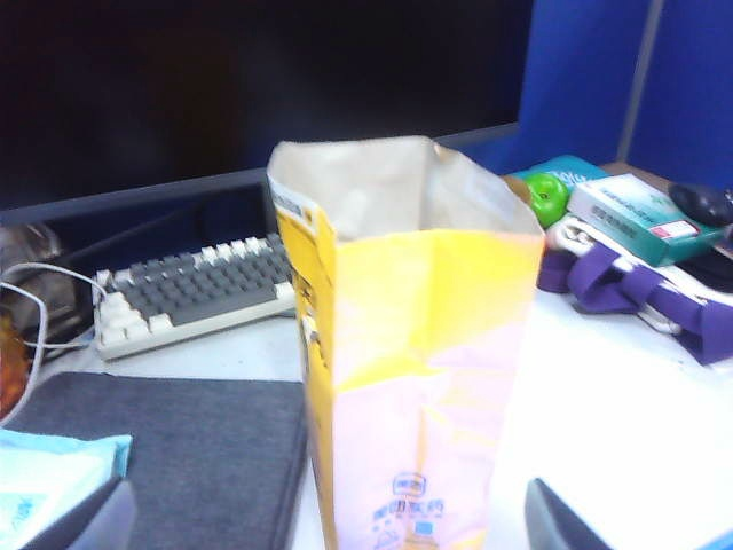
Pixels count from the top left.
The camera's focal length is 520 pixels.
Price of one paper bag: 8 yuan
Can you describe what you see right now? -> A tall yellow and white paper bag stands open on a white desk, with a grey and white keyboard, a monitor, a dark grey mat and assorted items around it.
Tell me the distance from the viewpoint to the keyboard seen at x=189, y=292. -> 62.8cm
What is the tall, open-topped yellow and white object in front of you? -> A paper bag
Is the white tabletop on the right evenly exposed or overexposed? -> Overexposed
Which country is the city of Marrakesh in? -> Morocco
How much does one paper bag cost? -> One paper bag costs 8 yuan.
